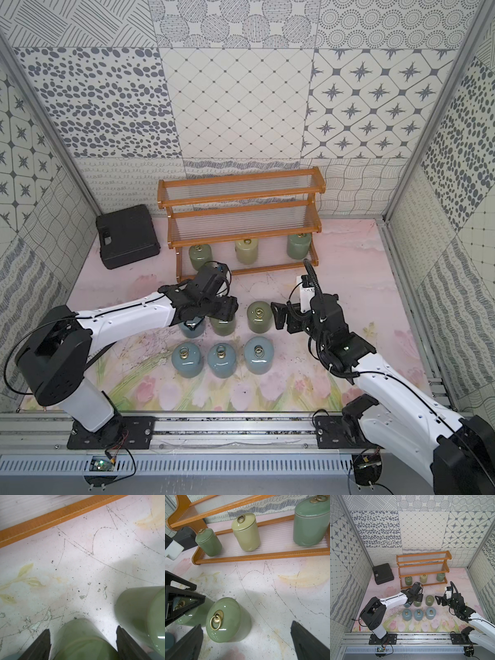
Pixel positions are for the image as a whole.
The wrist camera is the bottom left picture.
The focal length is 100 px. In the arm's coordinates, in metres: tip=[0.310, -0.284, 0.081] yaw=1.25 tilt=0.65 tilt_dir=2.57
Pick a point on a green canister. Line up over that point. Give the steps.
Green canister: at (82, 645)
Where the gripper would land: (84, 634)
Error right in the picture ~ -0.004 m
Error up in the picture ~ -0.004 m
Picture right, in the arm's axes = (cos(yaw), sin(yaw)) = (cos(1.25), sin(1.25)) = (0.315, 0.949)
Picture up, in the arm's axes = (-sin(yaw), cos(yaw)) = (-0.949, 0.315)
Move = error right * picture right + error up * picture up = -0.004 * (0.315, 0.949) + (-0.004) * (-0.949, 0.315) = (0.003, -0.005) m
New position = tip + move = (0.310, -0.284) + (0.003, -0.005) = (0.313, -0.289) m
Length of the move = sqrt(0.003**2 + (-0.005)**2) = 0.006 m
Lined up before moving (within 0.02 m)? 0.006 < 0.02, so yes
